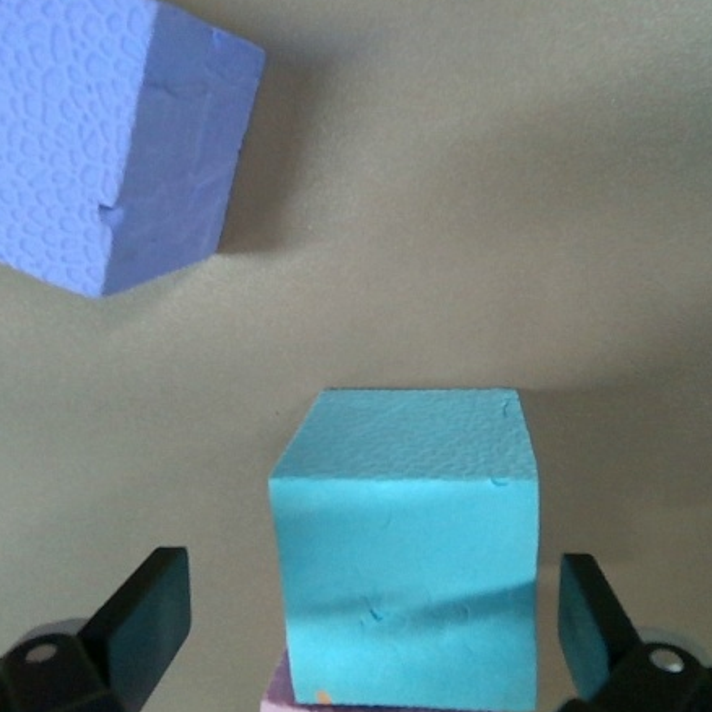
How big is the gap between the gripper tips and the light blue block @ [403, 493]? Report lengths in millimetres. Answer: around 44 mm
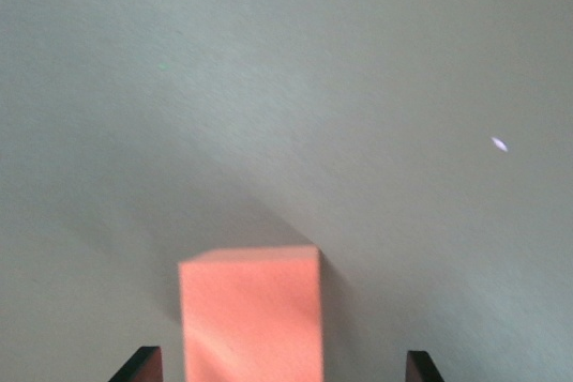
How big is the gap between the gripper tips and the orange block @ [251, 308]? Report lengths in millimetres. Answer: around 30 mm
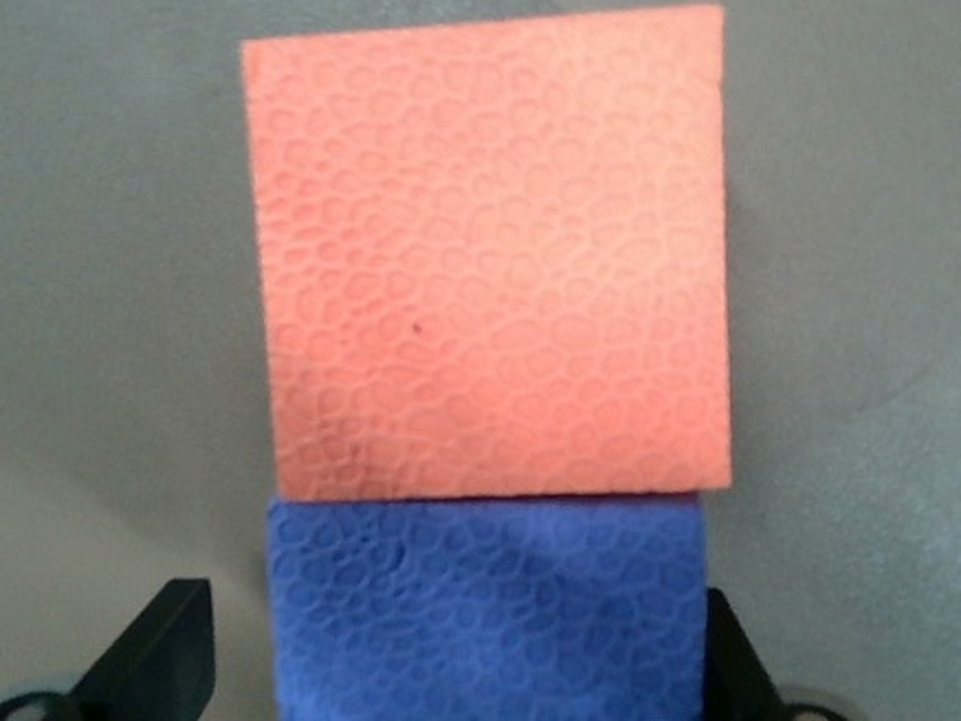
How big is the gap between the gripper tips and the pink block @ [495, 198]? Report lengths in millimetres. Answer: around 97 mm
